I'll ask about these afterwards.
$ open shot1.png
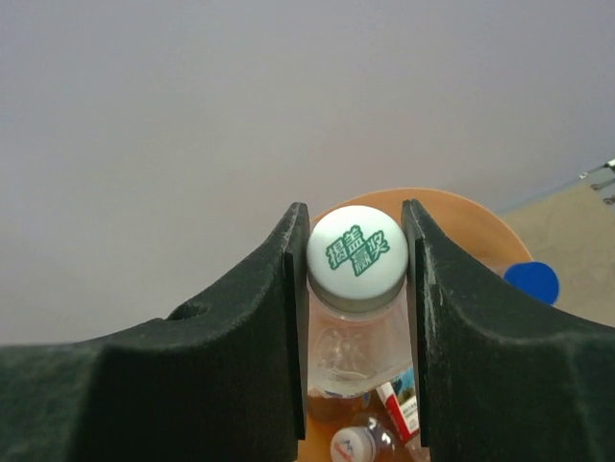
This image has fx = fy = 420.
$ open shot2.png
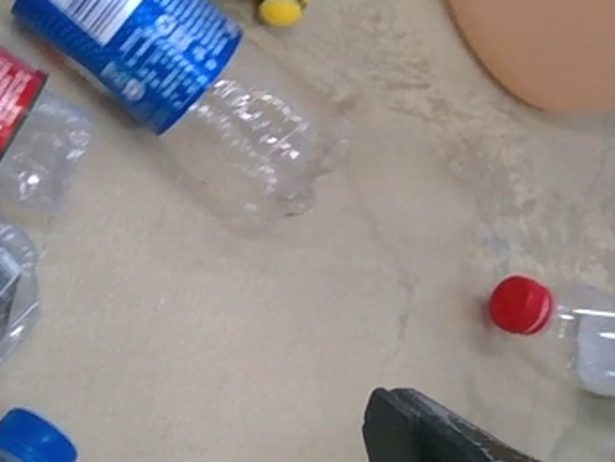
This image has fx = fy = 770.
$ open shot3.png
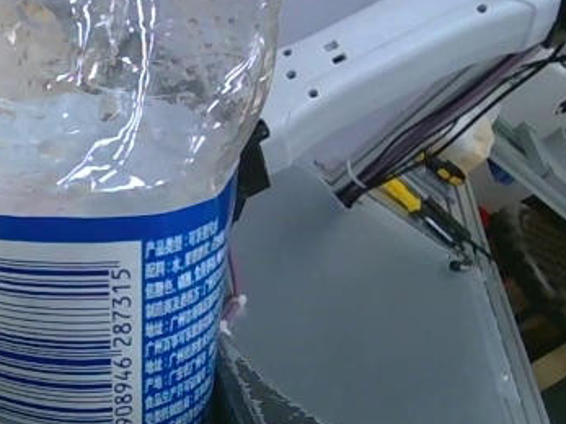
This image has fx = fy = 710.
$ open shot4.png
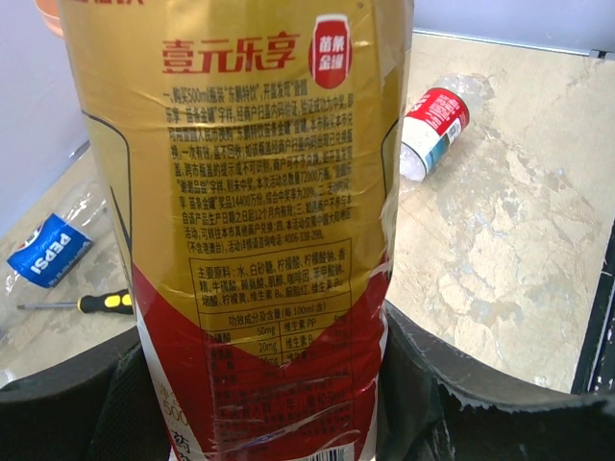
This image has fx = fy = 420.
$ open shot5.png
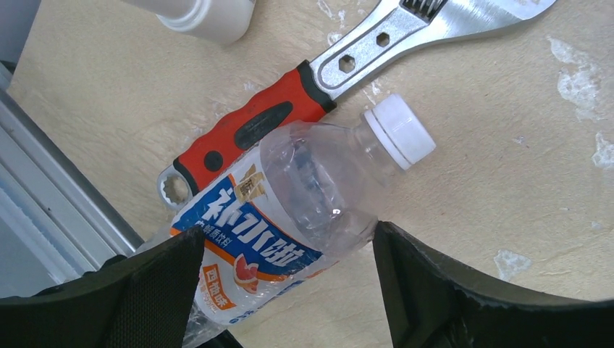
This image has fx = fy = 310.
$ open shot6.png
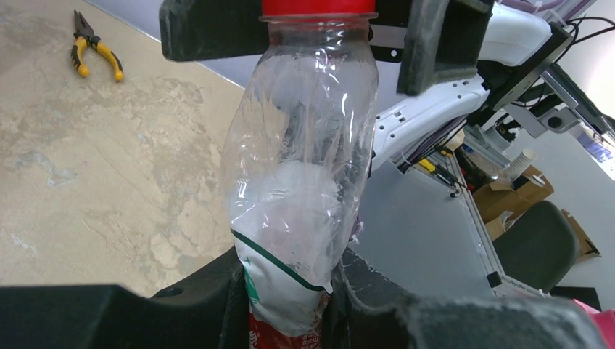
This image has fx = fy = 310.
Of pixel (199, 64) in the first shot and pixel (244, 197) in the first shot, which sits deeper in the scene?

Pixel (244, 197) in the first shot

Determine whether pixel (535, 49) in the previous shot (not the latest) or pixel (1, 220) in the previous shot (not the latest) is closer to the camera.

Pixel (535, 49) in the previous shot (not the latest)

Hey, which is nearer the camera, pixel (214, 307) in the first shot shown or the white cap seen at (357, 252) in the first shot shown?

Pixel (214, 307) in the first shot shown

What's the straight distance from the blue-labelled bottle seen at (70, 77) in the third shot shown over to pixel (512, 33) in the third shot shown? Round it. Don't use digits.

Forty-two centimetres

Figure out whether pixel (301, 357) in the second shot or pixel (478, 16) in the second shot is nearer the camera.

Pixel (301, 357) in the second shot

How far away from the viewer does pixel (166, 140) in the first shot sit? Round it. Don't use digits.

Fifty-one centimetres

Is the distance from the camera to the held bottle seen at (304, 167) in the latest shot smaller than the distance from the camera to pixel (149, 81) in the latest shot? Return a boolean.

True

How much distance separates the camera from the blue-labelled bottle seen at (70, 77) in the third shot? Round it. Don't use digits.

Eight centimetres

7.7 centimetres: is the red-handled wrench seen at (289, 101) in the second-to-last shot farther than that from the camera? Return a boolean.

True

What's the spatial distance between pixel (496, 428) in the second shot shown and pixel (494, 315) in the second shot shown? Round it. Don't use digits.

Six centimetres

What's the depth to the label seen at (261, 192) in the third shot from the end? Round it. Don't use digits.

Seven centimetres

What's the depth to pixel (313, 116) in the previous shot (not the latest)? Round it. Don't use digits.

Seventeen centimetres

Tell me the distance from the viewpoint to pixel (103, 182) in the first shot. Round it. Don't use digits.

Fifty-three centimetres

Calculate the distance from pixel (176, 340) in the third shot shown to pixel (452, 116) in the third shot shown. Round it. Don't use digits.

Seventy-one centimetres

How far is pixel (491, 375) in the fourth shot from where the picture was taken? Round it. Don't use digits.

Eight centimetres

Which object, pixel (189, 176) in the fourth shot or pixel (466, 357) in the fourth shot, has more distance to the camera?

Pixel (466, 357) in the fourth shot

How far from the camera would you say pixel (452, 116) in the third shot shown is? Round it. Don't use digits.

Seventy-seven centimetres

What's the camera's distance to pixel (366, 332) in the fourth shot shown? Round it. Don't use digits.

Nine centimetres

